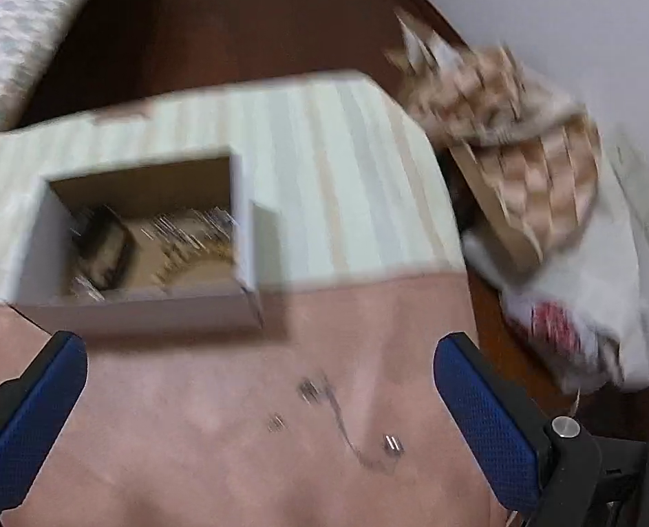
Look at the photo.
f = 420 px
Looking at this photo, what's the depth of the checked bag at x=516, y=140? I'd estimate 702 mm.
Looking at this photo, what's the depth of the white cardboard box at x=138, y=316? I'd estimate 264 mm.
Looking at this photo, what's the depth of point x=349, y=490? I'd estimate 252 mm.
